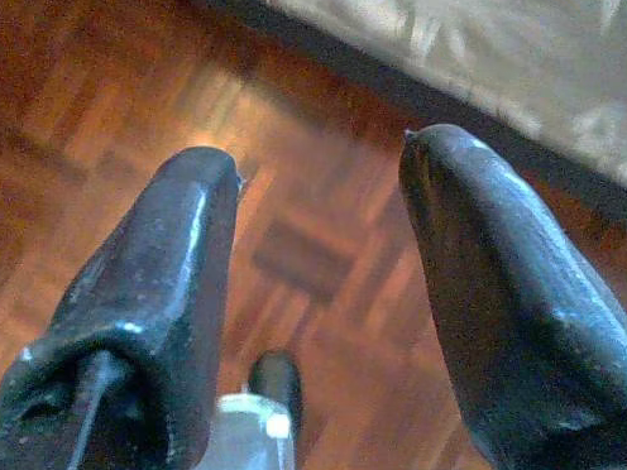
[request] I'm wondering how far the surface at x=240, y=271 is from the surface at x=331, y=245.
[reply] 12.8 cm.
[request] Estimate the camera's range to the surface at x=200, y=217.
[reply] 6.8 cm.
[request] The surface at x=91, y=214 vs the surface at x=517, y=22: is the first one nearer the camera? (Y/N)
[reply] N.
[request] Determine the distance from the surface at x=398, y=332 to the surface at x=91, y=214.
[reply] 44.5 cm.
